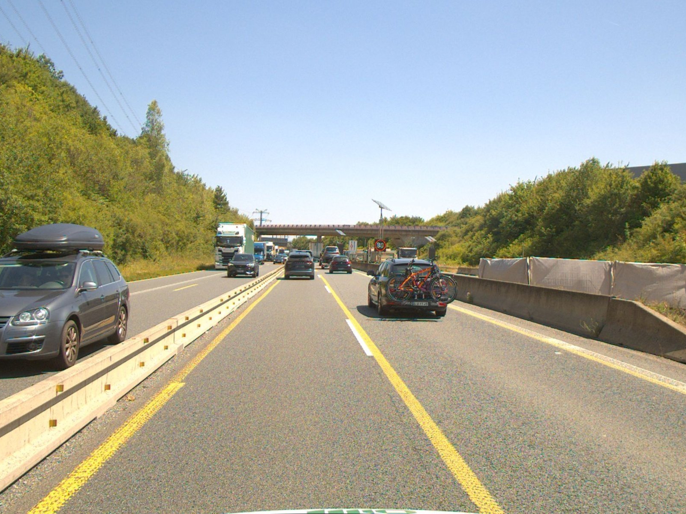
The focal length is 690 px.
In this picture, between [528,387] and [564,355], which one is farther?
[564,355]

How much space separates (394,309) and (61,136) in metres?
35.8

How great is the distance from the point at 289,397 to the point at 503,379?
9.64ft

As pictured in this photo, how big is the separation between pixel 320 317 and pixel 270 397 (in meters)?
9.41

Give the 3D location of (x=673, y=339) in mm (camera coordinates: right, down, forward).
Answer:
(5363, 1272, 11389)

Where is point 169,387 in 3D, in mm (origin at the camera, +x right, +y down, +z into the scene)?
(-1980, 1421, 7833)

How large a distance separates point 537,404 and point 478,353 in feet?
12.8

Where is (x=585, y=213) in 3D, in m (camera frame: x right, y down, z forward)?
(27.44, -4.63, 79.02)

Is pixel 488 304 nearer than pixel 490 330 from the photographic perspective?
No

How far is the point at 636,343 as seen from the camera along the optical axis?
1230cm

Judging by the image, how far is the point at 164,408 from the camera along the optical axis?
677cm

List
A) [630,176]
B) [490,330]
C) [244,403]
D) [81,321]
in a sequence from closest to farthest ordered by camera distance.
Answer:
1. [244,403]
2. [81,321]
3. [490,330]
4. [630,176]

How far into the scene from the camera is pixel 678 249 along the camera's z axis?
52665 millimetres

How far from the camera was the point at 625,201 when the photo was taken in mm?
78129

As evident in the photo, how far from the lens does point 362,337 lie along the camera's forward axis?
12801mm

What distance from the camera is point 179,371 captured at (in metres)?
8.96

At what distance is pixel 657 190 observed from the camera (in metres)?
71.5

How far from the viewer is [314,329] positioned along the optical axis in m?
14.1

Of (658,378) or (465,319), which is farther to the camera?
(465,319)

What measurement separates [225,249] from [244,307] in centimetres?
4429

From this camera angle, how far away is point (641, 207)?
7270 cm

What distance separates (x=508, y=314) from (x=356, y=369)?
10.4 m

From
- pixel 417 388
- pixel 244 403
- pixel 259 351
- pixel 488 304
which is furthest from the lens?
pixel 488 304
